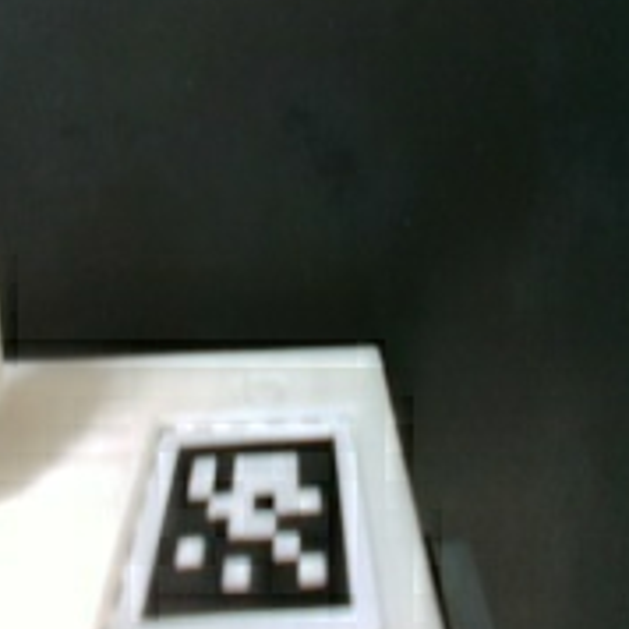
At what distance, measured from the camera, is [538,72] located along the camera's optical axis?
0.303ft

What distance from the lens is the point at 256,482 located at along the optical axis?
0.07 meters

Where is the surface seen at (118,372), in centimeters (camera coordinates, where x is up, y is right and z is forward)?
(-0.5, -2.9, 8.3)

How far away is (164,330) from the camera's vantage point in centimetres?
9.8

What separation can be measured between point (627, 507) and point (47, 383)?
10.2cm

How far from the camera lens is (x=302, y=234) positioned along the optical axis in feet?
0.32

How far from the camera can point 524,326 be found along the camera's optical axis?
3.95 inches

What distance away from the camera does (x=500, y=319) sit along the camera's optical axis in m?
0.10

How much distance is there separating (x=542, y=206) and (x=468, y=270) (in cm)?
1.4

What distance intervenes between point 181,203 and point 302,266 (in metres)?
0.02

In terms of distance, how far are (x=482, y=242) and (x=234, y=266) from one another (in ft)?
0.14

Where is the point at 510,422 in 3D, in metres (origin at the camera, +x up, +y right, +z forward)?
(-0.011, 0.036, 0.104)

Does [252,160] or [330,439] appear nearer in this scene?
[330,439]

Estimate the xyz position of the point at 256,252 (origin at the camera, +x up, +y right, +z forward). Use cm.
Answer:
(0.6, -1.0, 9.6)

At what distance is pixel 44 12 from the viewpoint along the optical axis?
88 millimetres

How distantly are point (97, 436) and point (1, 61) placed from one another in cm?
4.2

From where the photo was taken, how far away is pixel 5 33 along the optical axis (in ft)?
0.29

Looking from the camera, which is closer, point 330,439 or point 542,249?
point 330,439

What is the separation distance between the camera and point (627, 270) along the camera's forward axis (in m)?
0.10

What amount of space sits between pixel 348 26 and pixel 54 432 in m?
0.06
